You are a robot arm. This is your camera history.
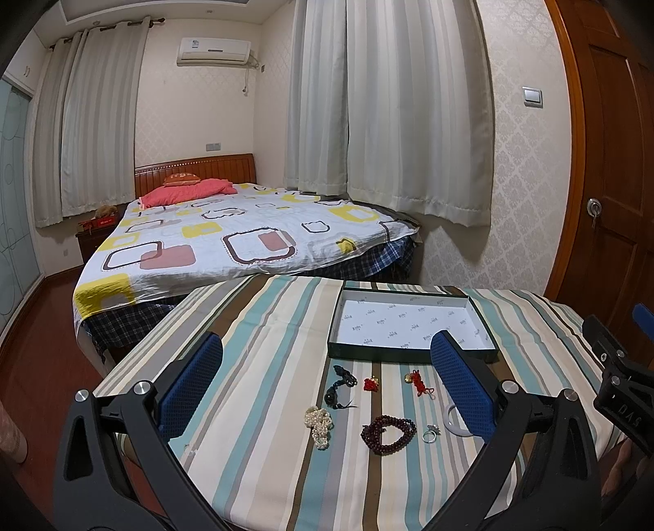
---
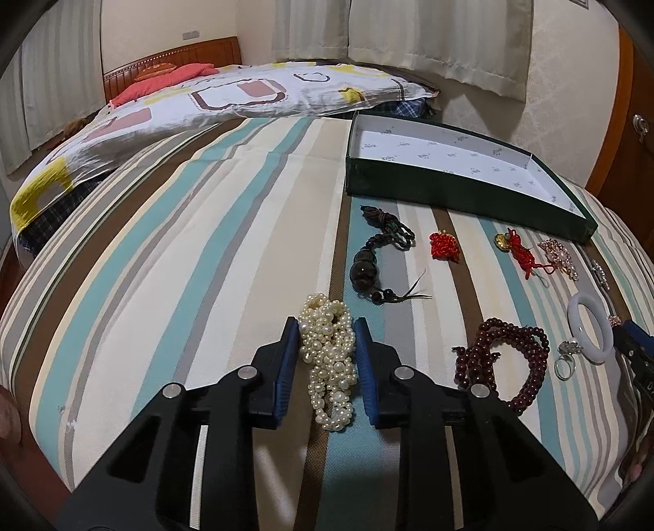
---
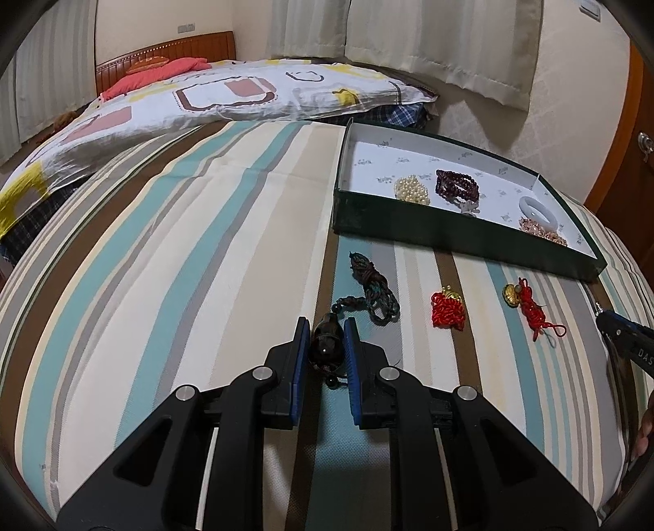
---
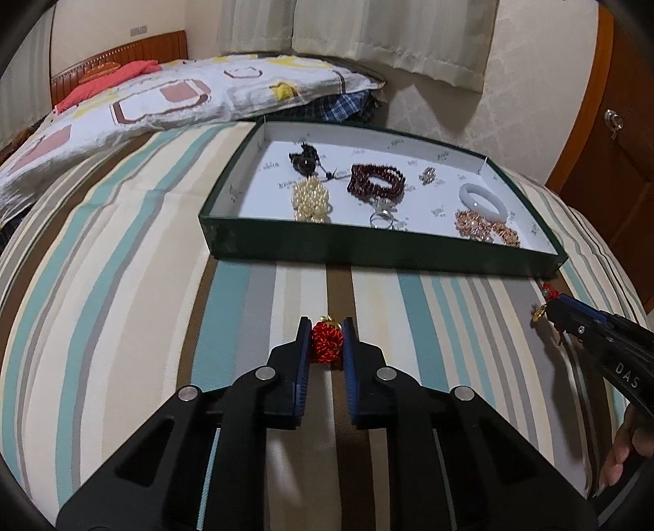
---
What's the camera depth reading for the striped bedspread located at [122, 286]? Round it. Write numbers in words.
thirteen centimetres
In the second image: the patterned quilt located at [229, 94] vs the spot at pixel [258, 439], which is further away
the patterned quilt located at [229, 94]
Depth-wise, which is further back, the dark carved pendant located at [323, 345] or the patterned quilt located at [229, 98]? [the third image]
the patterned quilt
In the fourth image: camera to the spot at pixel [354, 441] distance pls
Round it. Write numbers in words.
ten centimetres
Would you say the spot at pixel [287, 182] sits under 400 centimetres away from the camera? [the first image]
yes
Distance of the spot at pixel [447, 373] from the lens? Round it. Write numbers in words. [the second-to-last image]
twelve centimetres
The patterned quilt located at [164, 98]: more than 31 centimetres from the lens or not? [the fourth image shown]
yes
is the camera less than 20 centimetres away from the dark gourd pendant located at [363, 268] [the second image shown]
yes
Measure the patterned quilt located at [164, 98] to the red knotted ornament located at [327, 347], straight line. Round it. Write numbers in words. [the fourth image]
sixty-six centimetres
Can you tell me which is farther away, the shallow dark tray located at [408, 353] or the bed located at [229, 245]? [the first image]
the bed
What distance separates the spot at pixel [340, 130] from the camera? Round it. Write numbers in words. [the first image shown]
one hundred forty centimetres
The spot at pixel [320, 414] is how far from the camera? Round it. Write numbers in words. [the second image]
ten centimetres
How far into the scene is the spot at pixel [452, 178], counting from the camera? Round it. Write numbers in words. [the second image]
nineteen centimetres
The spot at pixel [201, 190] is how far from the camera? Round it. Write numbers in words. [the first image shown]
one hundred ninety-seven centimetres
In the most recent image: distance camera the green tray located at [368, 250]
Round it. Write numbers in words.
sixteen centimetres
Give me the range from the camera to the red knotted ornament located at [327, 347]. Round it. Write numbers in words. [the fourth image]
twelve centimetres
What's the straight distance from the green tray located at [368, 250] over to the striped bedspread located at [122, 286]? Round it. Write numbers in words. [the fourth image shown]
seventeen centimetres
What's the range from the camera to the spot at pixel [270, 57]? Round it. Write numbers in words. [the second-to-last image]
one hundred twenty-nine centimetres
